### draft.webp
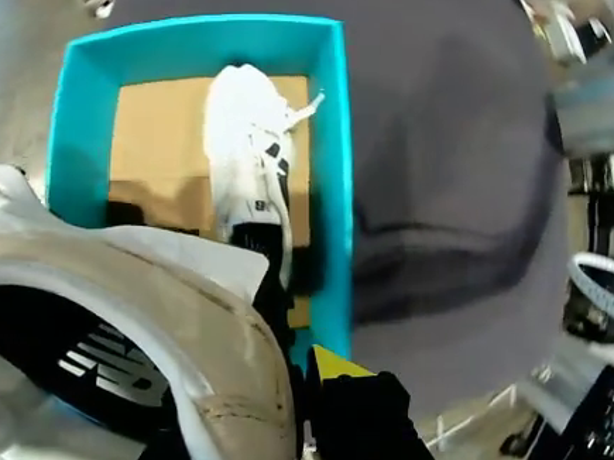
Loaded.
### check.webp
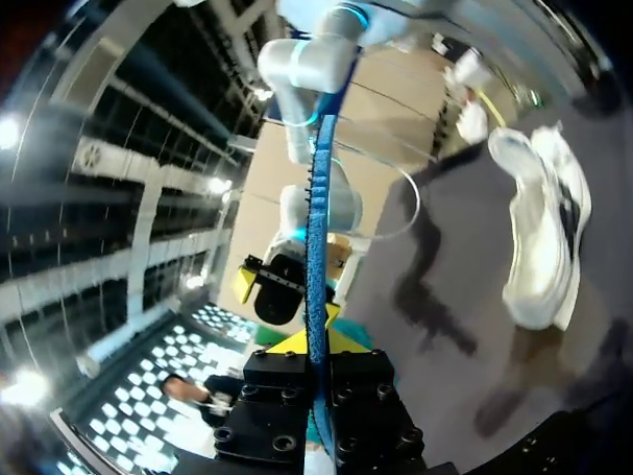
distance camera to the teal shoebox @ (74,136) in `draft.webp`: 24 cm
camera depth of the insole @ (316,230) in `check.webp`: 9 cm
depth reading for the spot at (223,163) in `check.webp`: 707 cm
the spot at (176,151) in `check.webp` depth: 483 cm
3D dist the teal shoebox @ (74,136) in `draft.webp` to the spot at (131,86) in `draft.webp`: 14 cm
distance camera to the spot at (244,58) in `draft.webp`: 32 cm
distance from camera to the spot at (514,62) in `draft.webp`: 48 cm
